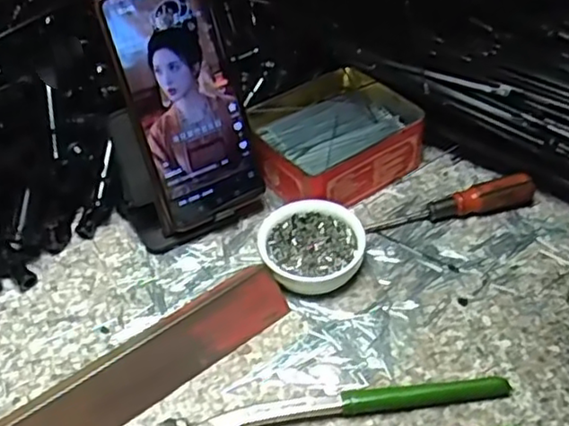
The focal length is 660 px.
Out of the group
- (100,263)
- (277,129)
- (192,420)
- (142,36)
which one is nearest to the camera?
(192,420)

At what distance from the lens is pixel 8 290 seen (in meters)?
0.466

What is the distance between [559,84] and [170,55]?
28.1 cm

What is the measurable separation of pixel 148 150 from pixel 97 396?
0.164 metres

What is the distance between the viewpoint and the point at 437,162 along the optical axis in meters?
0.546

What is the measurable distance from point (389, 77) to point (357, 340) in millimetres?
225

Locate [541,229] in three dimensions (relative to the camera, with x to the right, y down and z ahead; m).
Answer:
(0.191, 0.012, 0.489)

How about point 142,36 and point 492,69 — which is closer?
point 142,36

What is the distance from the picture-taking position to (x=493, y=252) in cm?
47.3

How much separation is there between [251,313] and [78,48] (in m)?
0.256

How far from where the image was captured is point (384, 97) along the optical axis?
557 mm

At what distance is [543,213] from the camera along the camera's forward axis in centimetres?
49.9

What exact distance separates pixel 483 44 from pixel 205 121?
0.731 feet

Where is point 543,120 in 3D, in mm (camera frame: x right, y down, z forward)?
(190, -68, 481)

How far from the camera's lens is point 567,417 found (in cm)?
38.0

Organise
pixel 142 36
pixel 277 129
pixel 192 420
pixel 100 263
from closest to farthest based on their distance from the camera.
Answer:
1. pixel 192 420
2. pixel 142 36
3. pixel 100 263
4. pixel 277 129

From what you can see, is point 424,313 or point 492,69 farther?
point 492,69

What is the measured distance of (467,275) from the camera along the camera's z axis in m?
0.458

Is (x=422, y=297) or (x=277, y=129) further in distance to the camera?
(x=277, y=129)

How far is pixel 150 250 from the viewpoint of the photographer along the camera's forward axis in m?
0.488

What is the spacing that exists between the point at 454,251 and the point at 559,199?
10.1cm

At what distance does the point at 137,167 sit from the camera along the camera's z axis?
459mm

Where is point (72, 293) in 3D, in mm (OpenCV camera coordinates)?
(-147, 56, 464)
